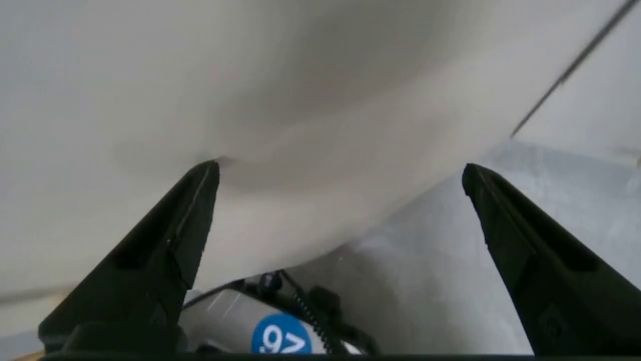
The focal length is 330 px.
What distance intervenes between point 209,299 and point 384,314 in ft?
1.13

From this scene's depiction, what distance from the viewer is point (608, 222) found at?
0.57 meters

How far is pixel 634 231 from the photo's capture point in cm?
55.9

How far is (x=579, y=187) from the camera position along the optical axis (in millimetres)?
592

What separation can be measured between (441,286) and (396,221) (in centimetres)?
15.1

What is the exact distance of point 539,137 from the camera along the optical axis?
515 mm

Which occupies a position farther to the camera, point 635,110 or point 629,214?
point 629,214

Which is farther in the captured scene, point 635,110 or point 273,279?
point 273,279

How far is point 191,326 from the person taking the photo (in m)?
0.51

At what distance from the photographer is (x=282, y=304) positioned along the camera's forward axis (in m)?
0.49

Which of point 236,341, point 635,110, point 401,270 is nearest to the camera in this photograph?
point 635,110

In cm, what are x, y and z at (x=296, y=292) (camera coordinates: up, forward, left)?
(-17.5, 50.9, 3.3)

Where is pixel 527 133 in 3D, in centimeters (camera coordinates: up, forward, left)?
(7.3, 52.0, -33.4)

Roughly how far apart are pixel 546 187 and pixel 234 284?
585 millimetres

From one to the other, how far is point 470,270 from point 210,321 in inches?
18.63

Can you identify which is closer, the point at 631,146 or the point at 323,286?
the point at 631,146

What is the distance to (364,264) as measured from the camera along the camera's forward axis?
26.92 inches

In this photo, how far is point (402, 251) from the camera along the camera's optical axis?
2.183 ft

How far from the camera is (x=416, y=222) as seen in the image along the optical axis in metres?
0.67

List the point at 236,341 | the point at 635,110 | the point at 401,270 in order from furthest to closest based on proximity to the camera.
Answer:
1. the point at 401,270
2. the point at 236,341
3. the point at 635,110

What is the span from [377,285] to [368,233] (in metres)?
0.11

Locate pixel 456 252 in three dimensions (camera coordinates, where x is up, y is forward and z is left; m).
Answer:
(-0.141, 0.635, -0.268)

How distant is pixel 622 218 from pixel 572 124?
0.26 m
